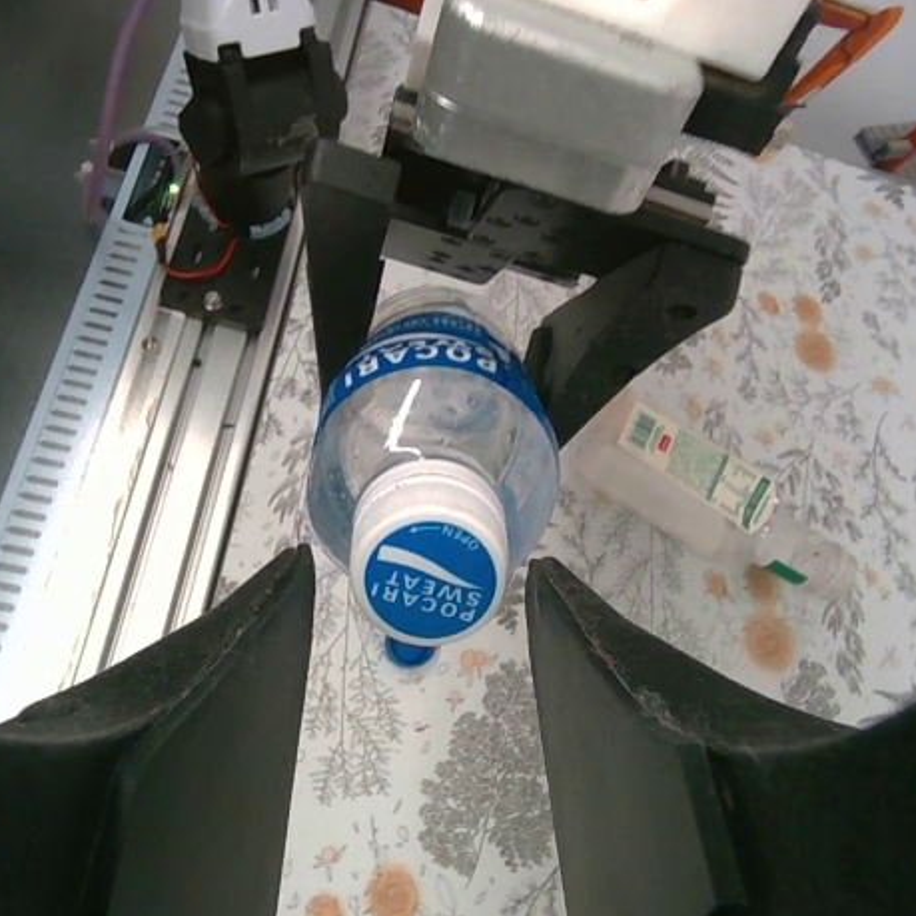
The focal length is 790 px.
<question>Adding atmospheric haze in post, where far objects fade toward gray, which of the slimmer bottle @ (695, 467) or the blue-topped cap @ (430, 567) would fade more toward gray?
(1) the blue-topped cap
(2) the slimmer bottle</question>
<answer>(2) the slimmer bottle</answer>
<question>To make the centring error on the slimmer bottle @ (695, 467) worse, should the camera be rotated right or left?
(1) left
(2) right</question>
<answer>(1) left</answer>
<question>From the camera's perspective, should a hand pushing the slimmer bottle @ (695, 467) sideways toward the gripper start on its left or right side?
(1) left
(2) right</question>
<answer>(2) right</answer>
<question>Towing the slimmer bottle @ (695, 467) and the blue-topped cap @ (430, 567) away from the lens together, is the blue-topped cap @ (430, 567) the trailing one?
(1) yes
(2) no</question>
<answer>(1) yes</answer>
